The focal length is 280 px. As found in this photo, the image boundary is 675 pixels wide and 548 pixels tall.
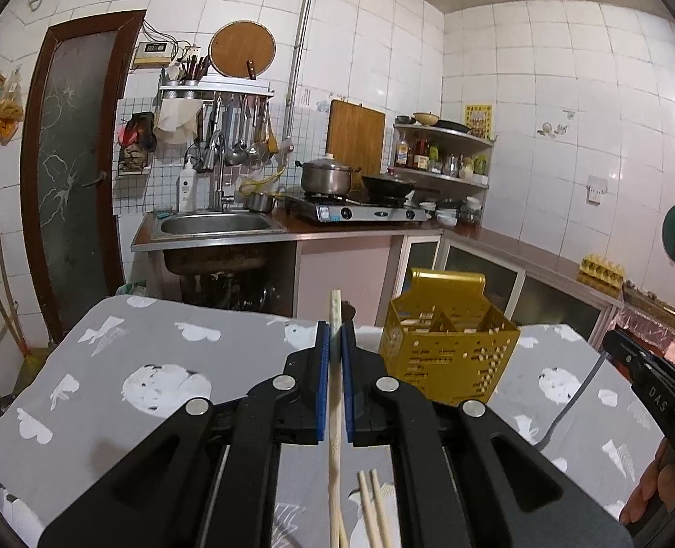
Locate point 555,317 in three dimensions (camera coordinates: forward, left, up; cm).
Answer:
(104.2, -106.0, -22.4)

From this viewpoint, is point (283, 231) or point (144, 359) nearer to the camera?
point (144, 359)

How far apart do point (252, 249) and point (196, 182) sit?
1.816ft

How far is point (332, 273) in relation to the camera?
126.1cm

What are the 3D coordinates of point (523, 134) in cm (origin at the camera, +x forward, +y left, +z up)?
(143.1, -129.7, 94.2)

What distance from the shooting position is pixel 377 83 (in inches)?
61.72

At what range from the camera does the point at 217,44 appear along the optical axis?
961 mm

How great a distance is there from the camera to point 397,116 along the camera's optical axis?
1755 mm

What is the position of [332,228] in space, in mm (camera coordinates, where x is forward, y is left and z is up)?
(1159, 19, 190)

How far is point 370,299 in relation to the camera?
150.1cm

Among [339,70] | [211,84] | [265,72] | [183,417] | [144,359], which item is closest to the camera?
[183,417]

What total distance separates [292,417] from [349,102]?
184.2 centimetres

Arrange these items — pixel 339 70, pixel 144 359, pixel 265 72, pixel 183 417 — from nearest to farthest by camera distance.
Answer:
1. pixel 183 417
2. pixel 144 359
3. pixel 265 72
4. pixel 339 70

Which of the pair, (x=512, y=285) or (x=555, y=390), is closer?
(x=555, y=390)

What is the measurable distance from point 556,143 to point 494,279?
3.473 ft

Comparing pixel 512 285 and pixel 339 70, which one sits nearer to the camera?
pixel 512 285

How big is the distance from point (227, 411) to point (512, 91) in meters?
2.290

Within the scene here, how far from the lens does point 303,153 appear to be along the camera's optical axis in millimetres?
1503

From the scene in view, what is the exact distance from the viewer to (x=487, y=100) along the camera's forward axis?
1.582 m

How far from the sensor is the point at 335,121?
59.42 inches

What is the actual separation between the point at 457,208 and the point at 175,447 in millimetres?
2135

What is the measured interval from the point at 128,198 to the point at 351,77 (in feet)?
4.914

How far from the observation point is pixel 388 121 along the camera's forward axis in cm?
173.2
